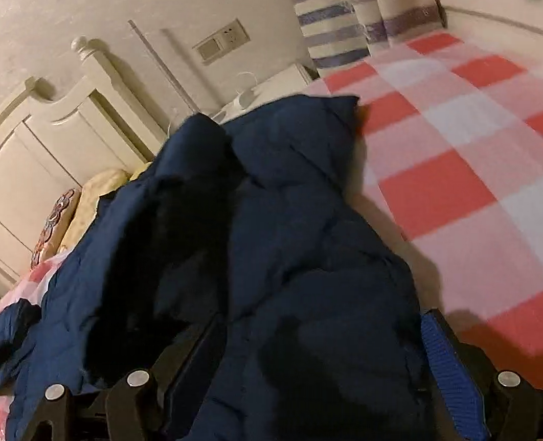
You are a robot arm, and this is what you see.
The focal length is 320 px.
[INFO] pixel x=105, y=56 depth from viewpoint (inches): 34
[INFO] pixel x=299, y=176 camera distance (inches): 7
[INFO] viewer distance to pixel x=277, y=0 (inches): 32
